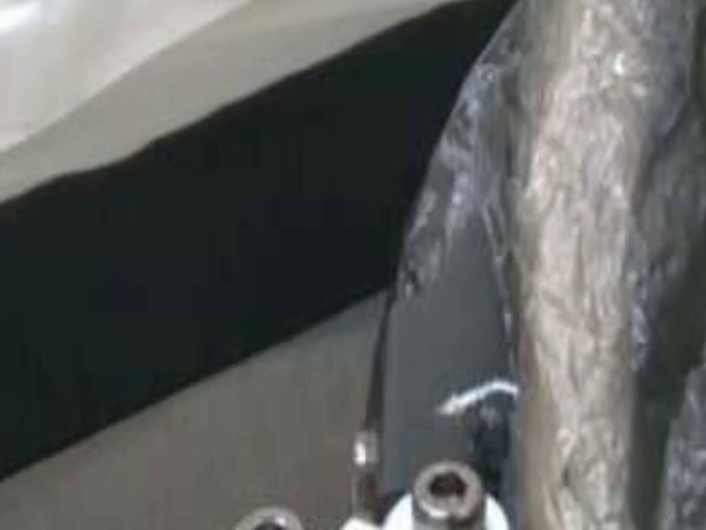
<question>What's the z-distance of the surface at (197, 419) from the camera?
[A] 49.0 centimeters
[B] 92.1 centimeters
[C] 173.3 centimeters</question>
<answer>A</answer>
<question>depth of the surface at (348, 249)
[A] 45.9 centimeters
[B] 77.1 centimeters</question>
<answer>A</answer>
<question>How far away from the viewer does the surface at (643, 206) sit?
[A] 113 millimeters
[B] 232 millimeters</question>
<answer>A</answer>
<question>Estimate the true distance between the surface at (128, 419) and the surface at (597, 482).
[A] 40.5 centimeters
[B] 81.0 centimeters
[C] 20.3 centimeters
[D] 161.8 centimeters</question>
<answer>A</answer>
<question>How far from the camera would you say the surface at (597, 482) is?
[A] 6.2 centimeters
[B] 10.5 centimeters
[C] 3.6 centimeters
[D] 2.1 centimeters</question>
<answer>B</answer>
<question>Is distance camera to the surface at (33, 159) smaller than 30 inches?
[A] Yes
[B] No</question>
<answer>A</answer>
